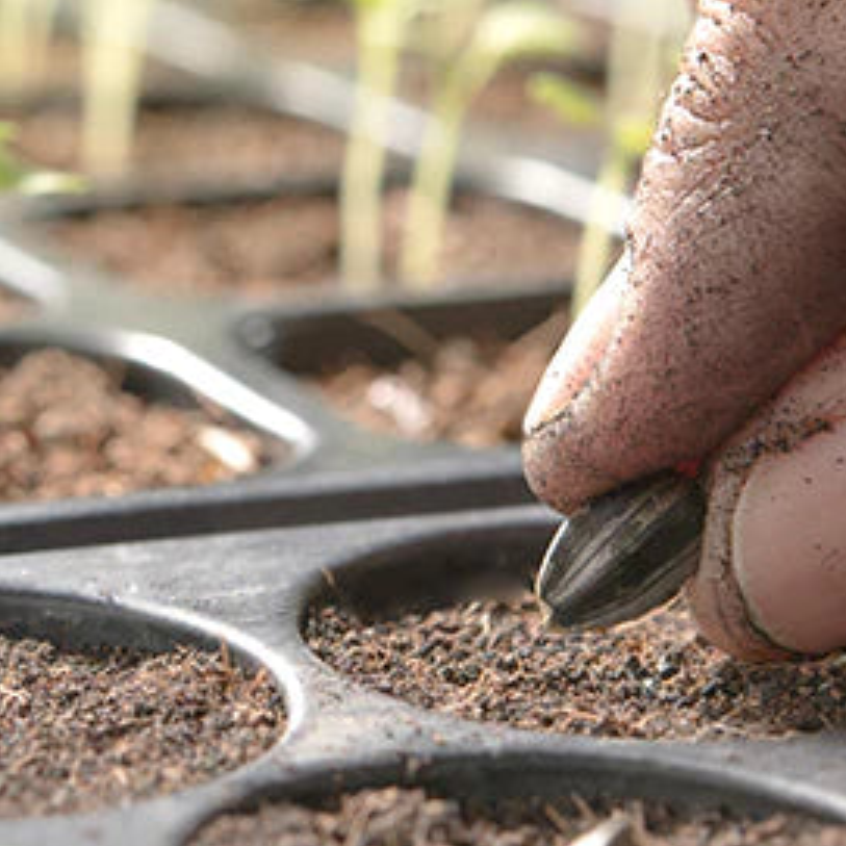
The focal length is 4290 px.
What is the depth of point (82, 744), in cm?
23.9
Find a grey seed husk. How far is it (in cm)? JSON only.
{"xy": [622, 554], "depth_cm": 24.4}
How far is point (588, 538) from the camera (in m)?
0.24
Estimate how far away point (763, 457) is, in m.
0.24
